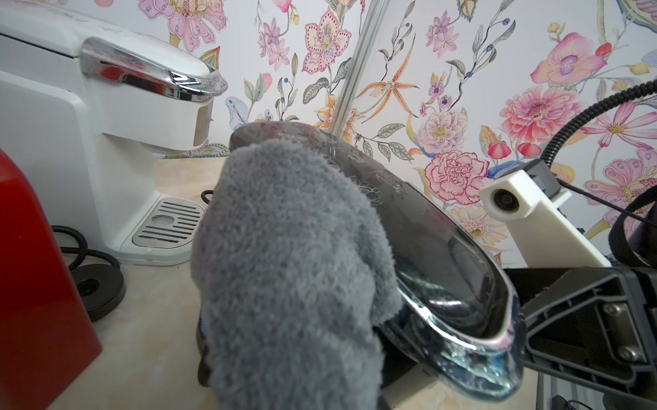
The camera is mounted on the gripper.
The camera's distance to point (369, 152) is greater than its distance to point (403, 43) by 126 mm.
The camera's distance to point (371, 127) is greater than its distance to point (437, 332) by 680 mm.
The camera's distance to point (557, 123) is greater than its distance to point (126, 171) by 185 mm.
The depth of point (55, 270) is 162 mm.
